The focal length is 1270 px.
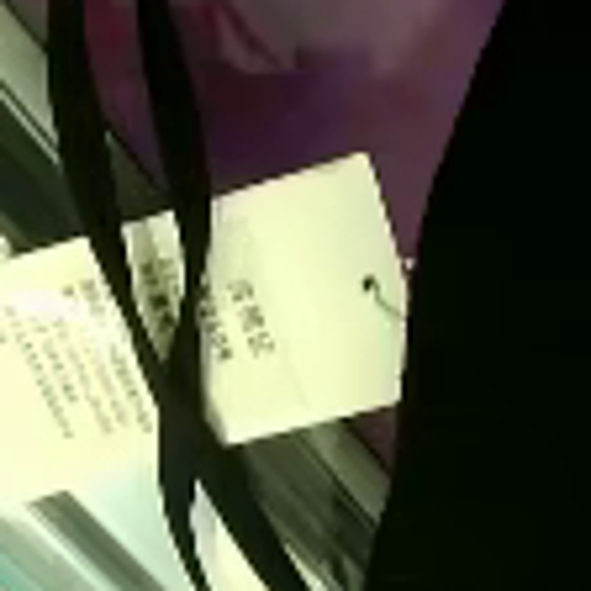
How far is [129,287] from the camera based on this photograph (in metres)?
0.25

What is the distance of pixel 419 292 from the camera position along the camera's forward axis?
0.835 feet

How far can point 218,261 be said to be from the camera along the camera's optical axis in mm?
251

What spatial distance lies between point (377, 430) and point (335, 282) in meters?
0.04

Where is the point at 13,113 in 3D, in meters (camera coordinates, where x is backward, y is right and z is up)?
(-0.246, -0.054, 0.034)

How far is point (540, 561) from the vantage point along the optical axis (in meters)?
0.27

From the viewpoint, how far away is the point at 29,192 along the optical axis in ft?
0.82

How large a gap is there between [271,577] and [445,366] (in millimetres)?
65

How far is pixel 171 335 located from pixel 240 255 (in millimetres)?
21

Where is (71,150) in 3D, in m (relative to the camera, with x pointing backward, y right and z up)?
(-0.247, -0.043, 0.028)

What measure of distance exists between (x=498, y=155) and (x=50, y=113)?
3.40 inches

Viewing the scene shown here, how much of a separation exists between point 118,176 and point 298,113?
0.04 m

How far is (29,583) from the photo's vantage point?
10.87 inches

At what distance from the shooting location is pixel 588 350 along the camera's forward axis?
257 mm

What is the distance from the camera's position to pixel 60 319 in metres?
0.25

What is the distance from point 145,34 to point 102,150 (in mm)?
23

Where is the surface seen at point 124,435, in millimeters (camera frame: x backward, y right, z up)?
(-261, -35, -29)

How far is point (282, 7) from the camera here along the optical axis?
0.24m
